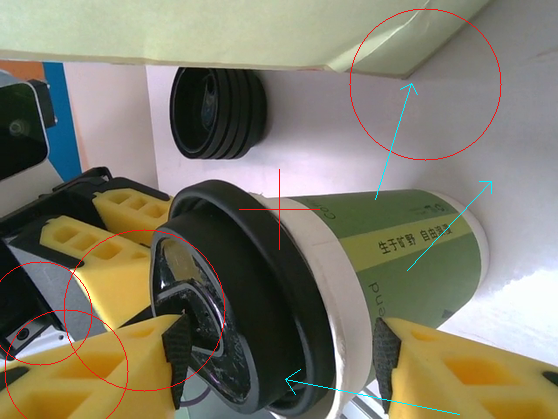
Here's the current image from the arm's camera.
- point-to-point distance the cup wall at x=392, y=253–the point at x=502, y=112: 3.3 in
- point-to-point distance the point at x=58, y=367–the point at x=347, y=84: 8.2 in
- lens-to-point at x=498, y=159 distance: 5.9 in
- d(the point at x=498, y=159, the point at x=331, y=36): 3.7 in
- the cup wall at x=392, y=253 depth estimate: 4.8 in
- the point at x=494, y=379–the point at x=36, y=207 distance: 7.6 in
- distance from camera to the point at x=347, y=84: 8.6 in
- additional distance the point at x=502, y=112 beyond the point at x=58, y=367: 3.3 in
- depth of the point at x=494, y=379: 2.6 in
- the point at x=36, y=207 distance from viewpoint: 6.6 in
